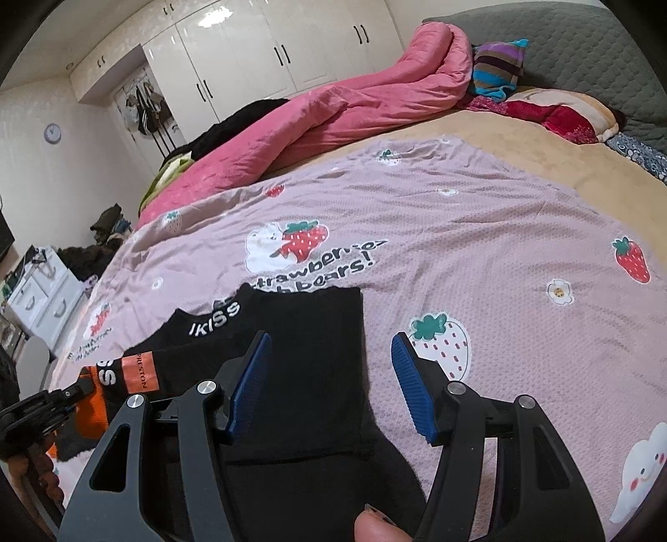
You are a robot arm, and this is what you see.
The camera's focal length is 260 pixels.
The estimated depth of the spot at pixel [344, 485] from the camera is 5.4 inches.
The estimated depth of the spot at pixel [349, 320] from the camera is 9.7 inches.
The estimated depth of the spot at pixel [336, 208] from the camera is 17.2 inches.
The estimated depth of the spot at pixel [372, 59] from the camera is 73.2 inches.
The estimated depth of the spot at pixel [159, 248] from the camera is 21.7 inches.
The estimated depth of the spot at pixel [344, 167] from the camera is 22.0 inches.
